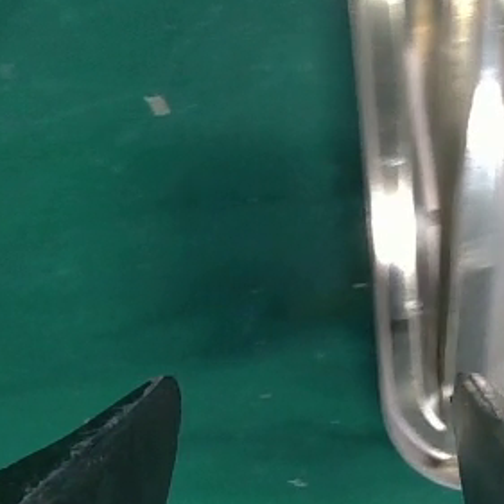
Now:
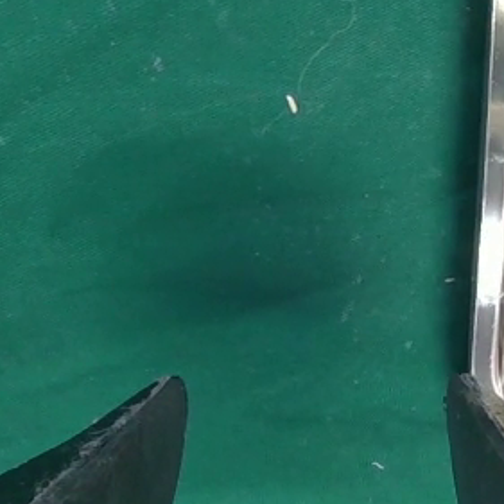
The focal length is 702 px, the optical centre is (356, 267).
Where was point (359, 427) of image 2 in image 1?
[276, 443]
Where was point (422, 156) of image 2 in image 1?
[311, 155]
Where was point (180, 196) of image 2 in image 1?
[51, 209]
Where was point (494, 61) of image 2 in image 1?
[379, 47]
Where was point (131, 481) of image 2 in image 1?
on the gripper
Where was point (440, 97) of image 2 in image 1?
[323, 90]
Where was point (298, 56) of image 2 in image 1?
[159, 54]
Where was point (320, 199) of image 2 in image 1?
[203, 206]
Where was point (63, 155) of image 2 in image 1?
out of view
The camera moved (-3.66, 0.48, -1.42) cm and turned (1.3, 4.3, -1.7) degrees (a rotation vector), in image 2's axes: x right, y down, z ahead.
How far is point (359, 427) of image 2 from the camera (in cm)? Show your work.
Match in image 1: (276, 443)
Lens distortion: small
Without the rotation = (276, 443) rotated by (-1.3, -4.3, 1.7) degrees = (216, 459)
Parallax in x = 216 - 359 = -143 px
Pixels from centre = 216 - 356 = -140 px
Depth = (focal length · move right - pixels from centre · move ahead) / parallax = (702 · (-3.66) - (-140) · (-1.42)) / (-143) = (-2569.32 - 198.8) / (-143) = -2768.12 / (-143) = 19.4 cm
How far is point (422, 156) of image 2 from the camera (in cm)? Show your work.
Match in image 1: (311, 155)
Lens distortion: small
Without the rotation = (311, 155) rotated by (-1.3, -4.3, 1.7) degrees = (261, 168)
Parallax in x = 261 - 422 = -161 px
Pixels from centre = 261 - 356 = -95 px
Depth = (focal length · move right - pixels from centre · move ahead) / parallax = (702 · (-3.66) - (-95) · (-1.42)) / (-161) = (-2569.32 - 134.9) / (-161) = -2704.22 / (-161) = 16.8 cm
